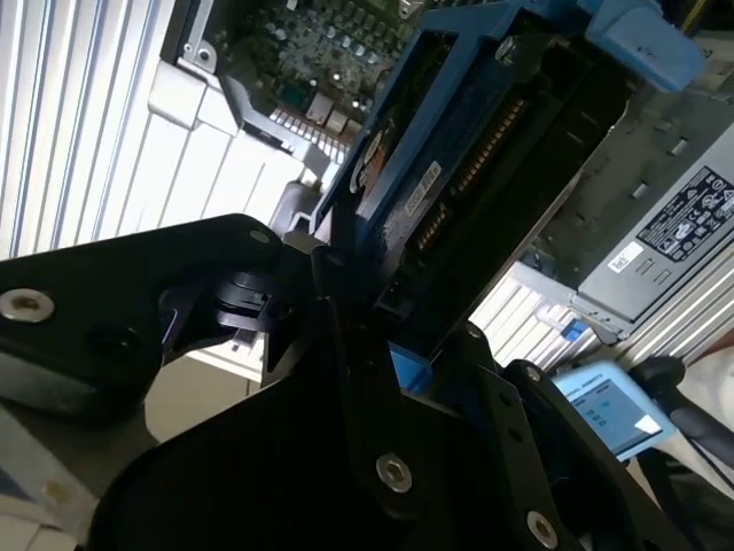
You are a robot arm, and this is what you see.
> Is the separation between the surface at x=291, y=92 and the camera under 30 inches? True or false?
true
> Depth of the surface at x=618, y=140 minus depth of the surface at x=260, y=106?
~3.2 inches
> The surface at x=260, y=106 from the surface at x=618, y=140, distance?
~12.0 inches
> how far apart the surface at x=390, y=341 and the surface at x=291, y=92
~14.3 inches
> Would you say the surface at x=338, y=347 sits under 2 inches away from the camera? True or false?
false
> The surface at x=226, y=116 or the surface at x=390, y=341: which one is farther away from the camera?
the surface at x=226, y=116
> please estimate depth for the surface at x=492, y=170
~3.7 inches
